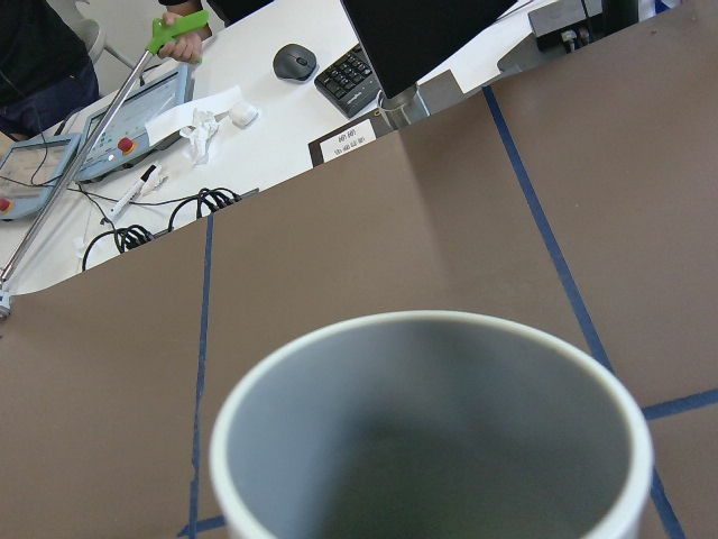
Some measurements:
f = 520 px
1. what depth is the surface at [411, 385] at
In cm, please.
15.0 cm
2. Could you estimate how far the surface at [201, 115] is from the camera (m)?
1.000 m
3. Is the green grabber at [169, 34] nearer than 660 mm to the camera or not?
no
